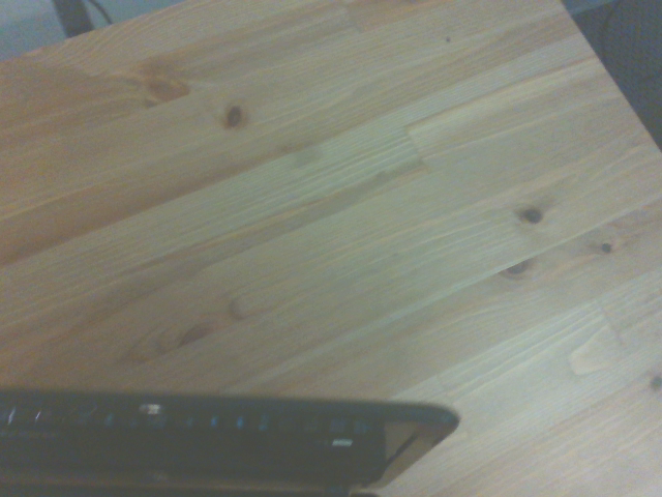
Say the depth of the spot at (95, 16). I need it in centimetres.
58.8 centimetres
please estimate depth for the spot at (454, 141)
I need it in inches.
19.9 inches
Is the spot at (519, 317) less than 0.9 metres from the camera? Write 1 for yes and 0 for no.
1
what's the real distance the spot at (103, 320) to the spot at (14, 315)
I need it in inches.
2.4 inches
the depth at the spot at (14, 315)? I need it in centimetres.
43.5 centimetres
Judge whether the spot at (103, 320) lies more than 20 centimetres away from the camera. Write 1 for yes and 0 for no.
1
